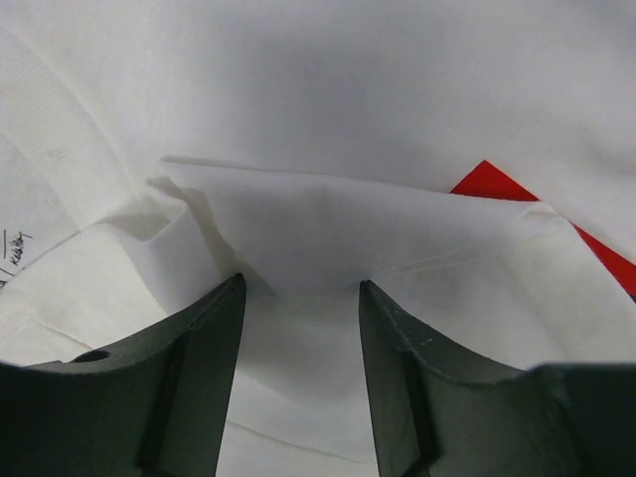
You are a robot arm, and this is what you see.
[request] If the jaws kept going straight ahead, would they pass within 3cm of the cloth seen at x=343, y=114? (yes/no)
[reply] No.
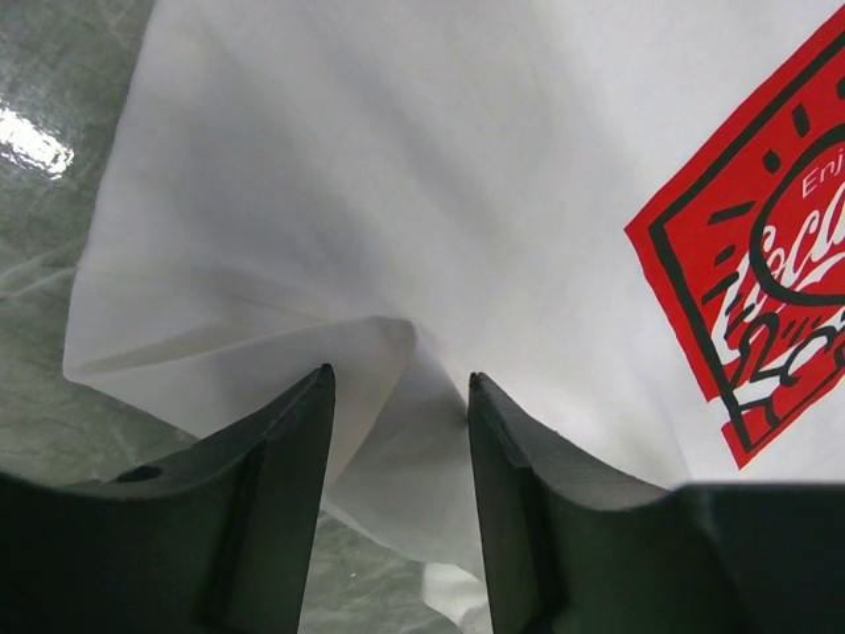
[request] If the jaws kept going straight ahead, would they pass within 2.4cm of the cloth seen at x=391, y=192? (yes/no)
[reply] No.
